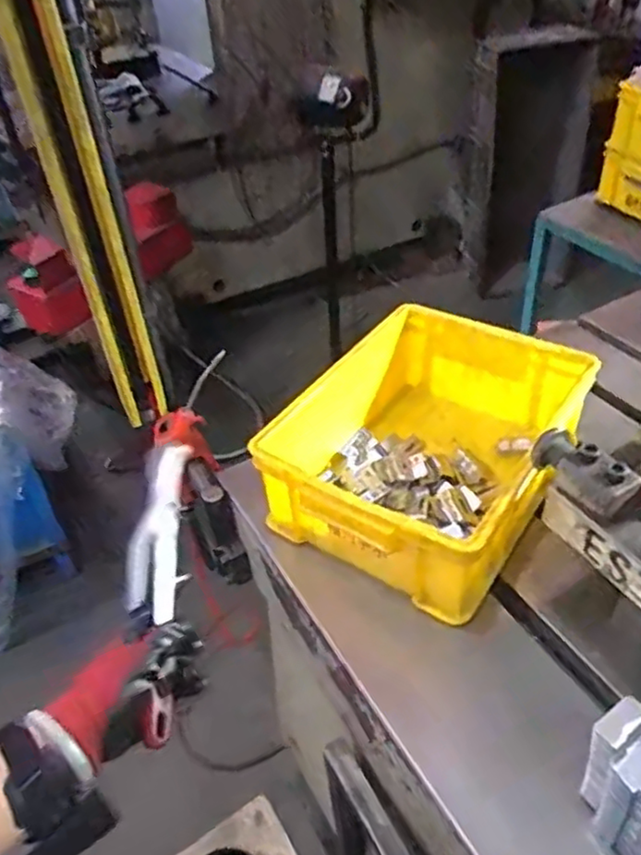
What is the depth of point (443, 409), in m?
0.690
